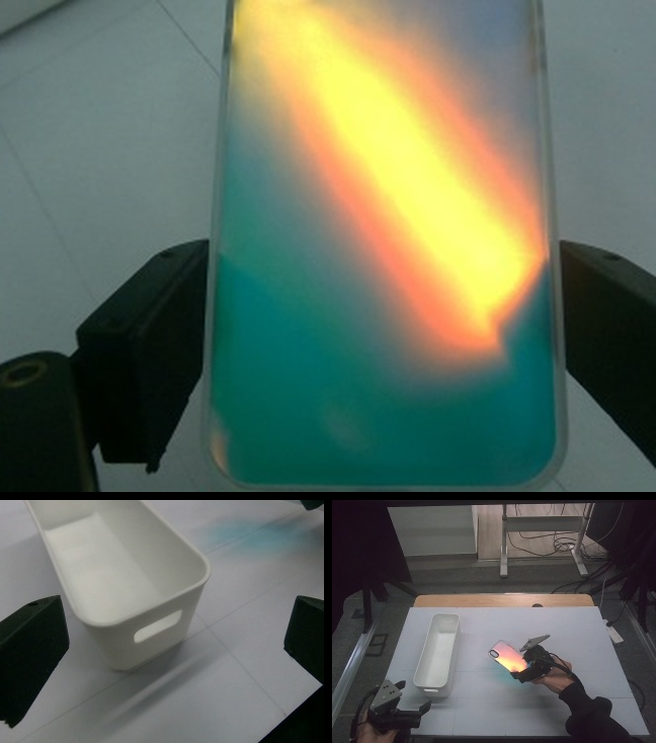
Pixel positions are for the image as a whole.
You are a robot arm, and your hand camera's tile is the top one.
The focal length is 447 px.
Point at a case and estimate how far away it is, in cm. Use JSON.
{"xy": [382, 255], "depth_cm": 8.2}
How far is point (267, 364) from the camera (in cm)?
7.9
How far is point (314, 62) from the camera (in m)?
0.088
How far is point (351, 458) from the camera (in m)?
0.077
